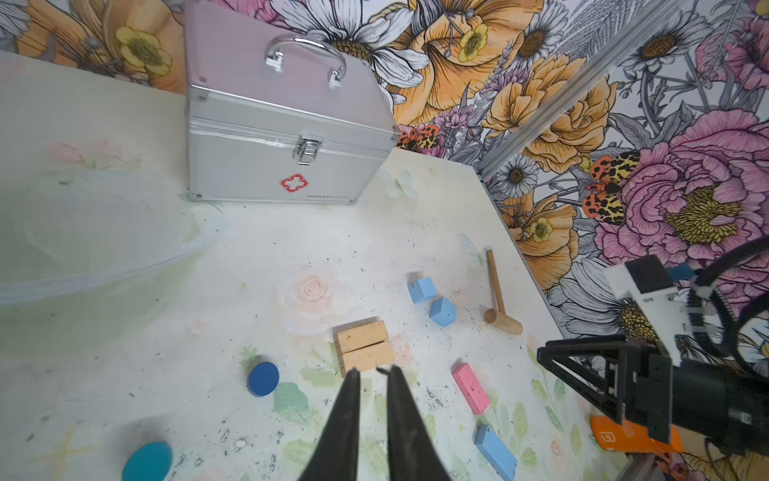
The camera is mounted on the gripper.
Q: lateral offset of the plain tan wooden plank at 367,334 from the end effector's fingertips.
Answer: 0.7 cm left
how far ahead along the gripper direction is the plain tan wooden plank at 367,334
Answer: About 20.7 cm
